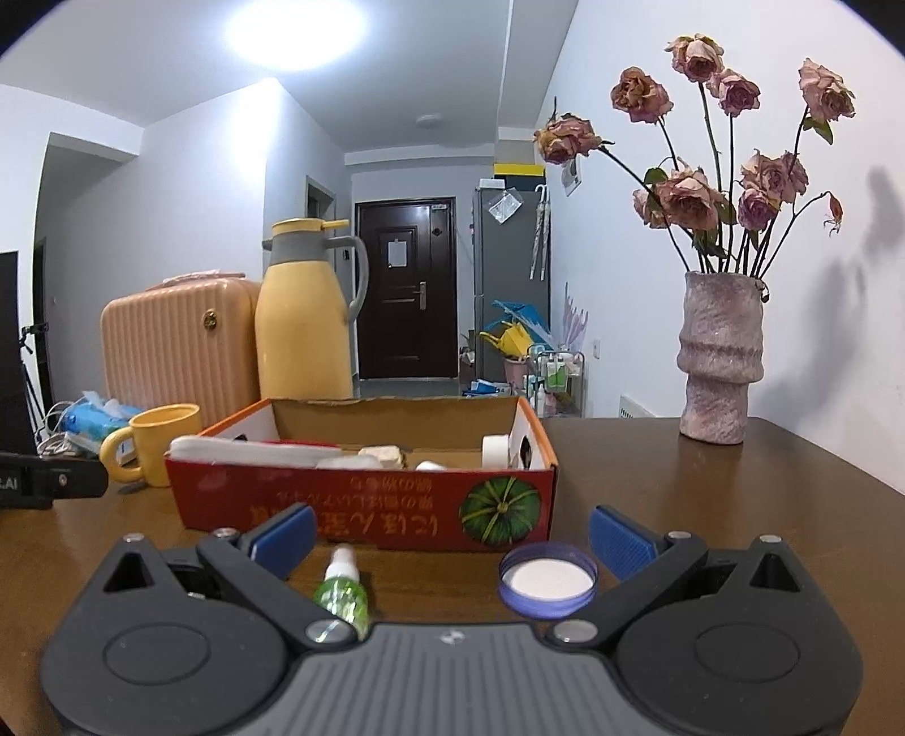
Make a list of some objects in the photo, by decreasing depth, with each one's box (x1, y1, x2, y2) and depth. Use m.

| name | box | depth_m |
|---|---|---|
| gray refrigerator | [473, 189, 550, 382] | 2.932 |
| yellow watering can | [479, 322, 533, 358] | 2.664 |
| dried pink rose | [632, 189, 668, 229] | 0.537 |
| yellow thermos jug | [255, 219, 369, 400] | 0.529 |
| pink suitcase | [101, 272, 260, 426] | 0.523 |
| pink stone vase | [677, 272, 764, 445] | 0.476 |
| white tape roll | [482, 435, 510, 470] | 0.420 |
| yellow mug | [100, 404, 203, 487] | 0.383 |
| dried pink rose | [535, 113, 602, 164] | 0.381 |
| dried pink rose | [737, 187, 779, 231] | 0.359 |
| dried pink rose | [611, 66, 674, 123] | 0.351 |
| dried pink rose | [655, 168, 726, 231] | 0.346 |
| red cardboard box | [167, 398, 557, 551] | 0.295 |
| round purple container | [499, 542, 598, 621] | 0.232 |
| green spray bottle | [313, 545, 369, 639] | 0.217 |

